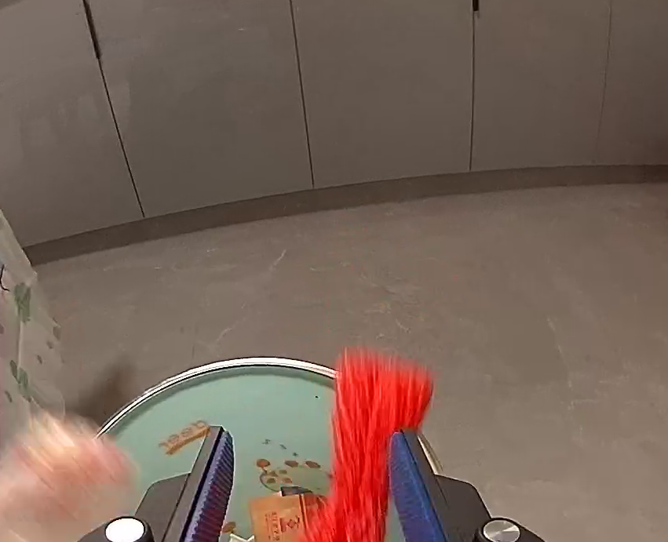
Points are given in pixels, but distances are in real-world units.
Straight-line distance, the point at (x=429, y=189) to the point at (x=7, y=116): 105.9 cm.
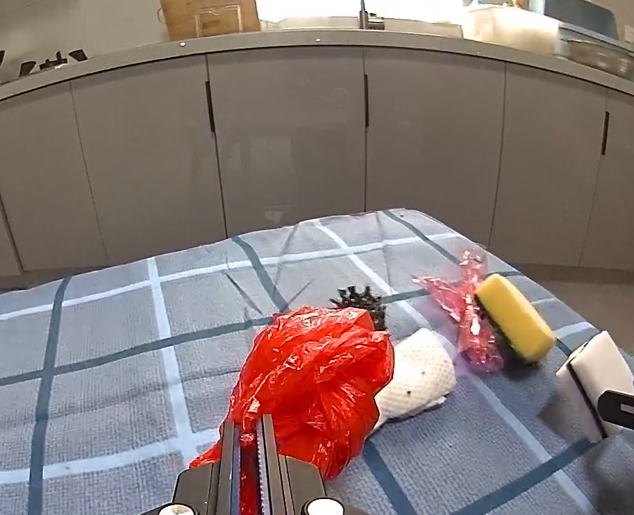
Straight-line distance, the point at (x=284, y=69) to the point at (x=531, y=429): 107.8 cm.
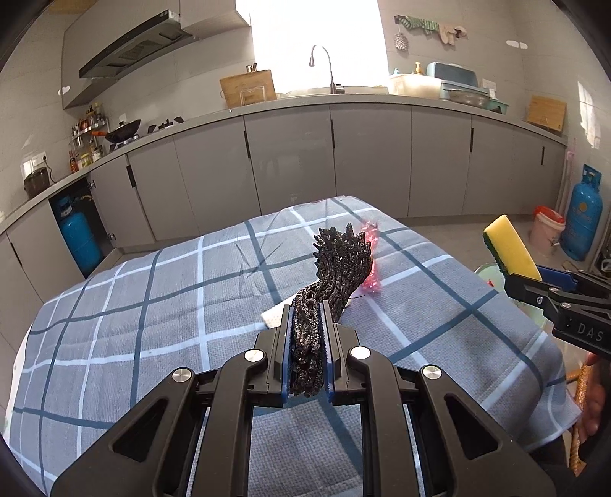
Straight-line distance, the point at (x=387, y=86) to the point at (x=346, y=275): 148.8 cm.
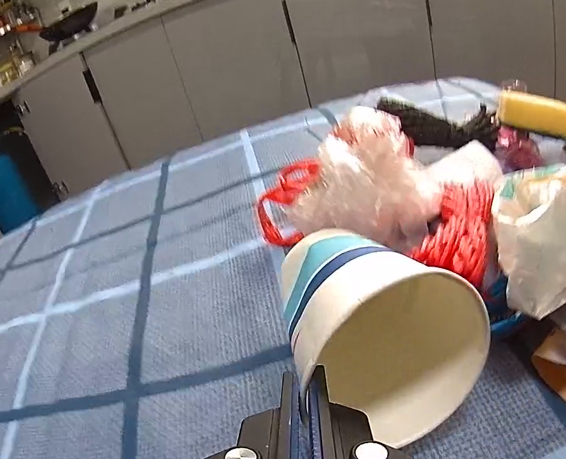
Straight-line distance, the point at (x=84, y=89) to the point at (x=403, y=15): 120.8 cm.
